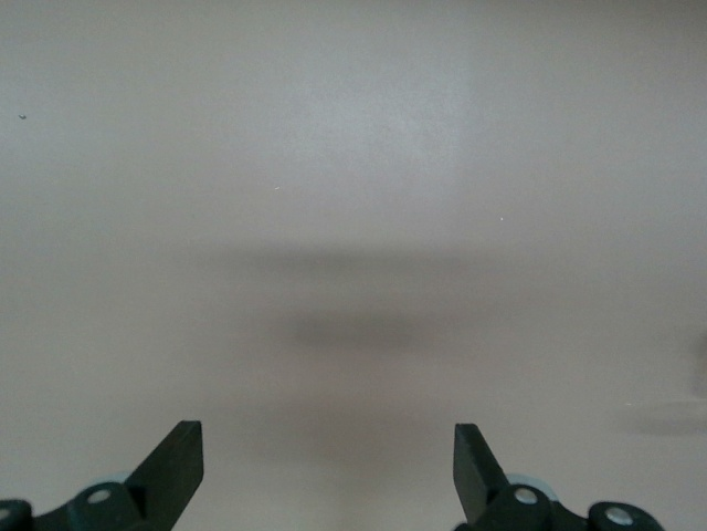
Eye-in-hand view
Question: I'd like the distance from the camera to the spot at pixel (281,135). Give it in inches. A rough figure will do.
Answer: 20 inches

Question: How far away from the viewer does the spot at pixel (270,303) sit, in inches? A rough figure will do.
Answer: 22 inches

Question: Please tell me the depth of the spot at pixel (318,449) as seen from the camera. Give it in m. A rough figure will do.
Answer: 0.60 meters

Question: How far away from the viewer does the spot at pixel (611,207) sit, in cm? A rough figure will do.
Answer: 51 centimeters

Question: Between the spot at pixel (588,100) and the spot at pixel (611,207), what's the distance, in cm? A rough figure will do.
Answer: 13 centimeters

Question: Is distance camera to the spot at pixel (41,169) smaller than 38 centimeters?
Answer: No

